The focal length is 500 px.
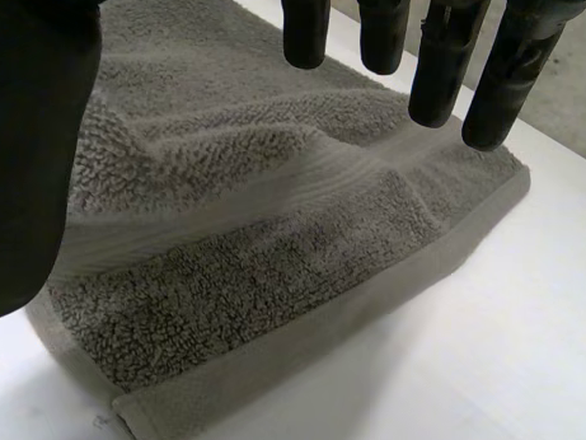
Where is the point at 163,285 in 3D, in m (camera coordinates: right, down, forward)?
(-0.048, 0.024, 0.183)

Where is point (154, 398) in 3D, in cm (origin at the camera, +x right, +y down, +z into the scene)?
(-4.2, 5.5, 14.9)

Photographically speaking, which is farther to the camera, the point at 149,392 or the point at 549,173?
the point at 549,173

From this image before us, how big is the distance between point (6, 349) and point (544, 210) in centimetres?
38.9

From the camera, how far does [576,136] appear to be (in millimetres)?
631

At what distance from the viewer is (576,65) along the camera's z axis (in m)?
0.609

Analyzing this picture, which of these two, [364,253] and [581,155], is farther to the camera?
[581,155]

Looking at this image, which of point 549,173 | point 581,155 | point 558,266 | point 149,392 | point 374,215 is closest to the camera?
point 149,392

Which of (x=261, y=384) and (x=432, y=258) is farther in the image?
(x=432, y=258)

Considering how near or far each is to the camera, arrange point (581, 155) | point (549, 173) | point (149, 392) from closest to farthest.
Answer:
1. point (149, 392)
2. point (549, 173)
3. point (581, 155)

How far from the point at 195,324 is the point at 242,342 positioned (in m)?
0.018

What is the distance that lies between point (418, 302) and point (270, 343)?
91mm

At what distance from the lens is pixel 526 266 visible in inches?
12.29

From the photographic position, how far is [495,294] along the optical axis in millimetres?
273

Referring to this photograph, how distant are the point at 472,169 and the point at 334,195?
0.555 feet

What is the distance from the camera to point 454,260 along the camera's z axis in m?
0.283

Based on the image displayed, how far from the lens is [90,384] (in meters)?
0.146

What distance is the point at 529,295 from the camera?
287mm

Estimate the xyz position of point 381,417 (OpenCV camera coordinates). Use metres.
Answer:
(0.032, 0.071, 0.177)

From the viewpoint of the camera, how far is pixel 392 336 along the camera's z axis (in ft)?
0.701

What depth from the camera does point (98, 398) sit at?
144 mm

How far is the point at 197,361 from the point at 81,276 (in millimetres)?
51

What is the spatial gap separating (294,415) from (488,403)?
0.296 ft
